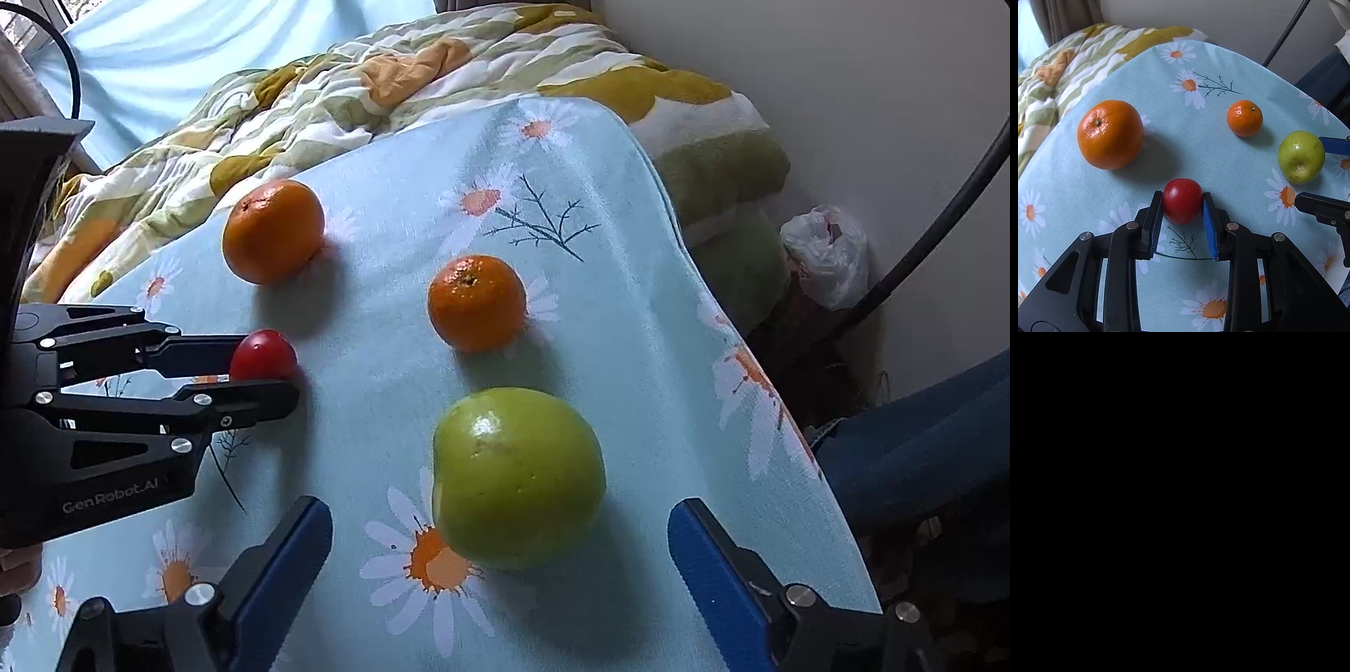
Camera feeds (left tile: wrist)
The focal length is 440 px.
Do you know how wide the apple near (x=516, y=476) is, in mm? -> ~46 millimetres.
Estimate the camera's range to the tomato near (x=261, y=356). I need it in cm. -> ~16.3 centimetres.
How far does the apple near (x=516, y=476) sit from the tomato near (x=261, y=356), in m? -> ~0.124 metres.
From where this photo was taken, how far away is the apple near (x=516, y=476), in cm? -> ~10.3 centimetres.
